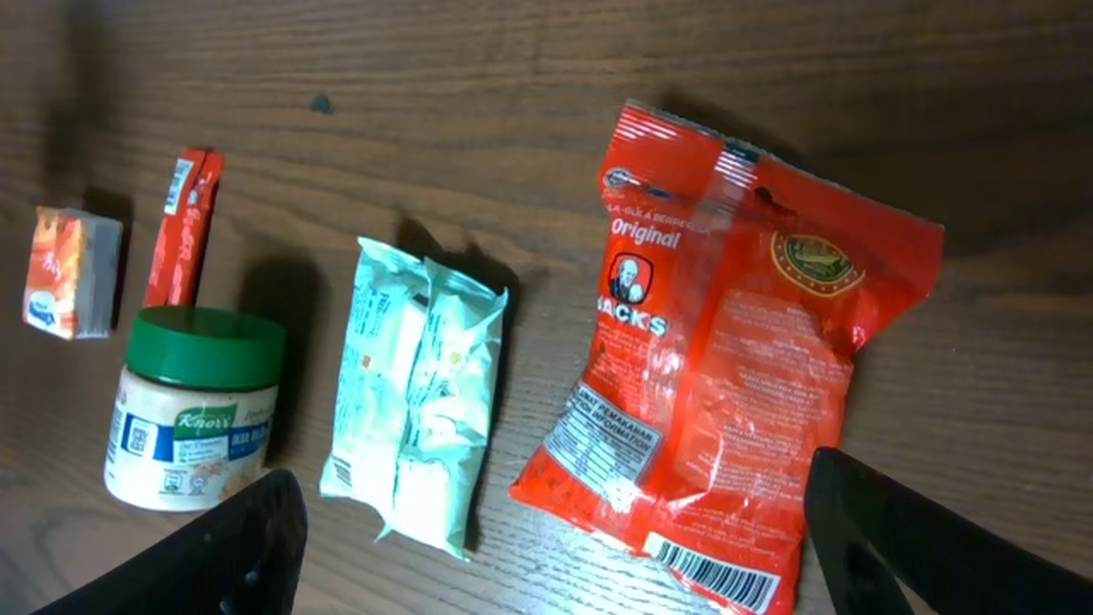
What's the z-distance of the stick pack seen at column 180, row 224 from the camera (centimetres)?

32.1 cm.

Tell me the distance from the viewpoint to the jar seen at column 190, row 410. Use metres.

0.240 m.

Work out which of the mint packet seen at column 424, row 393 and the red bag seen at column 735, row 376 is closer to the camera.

The red bag.

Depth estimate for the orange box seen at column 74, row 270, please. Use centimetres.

32.5 cm.

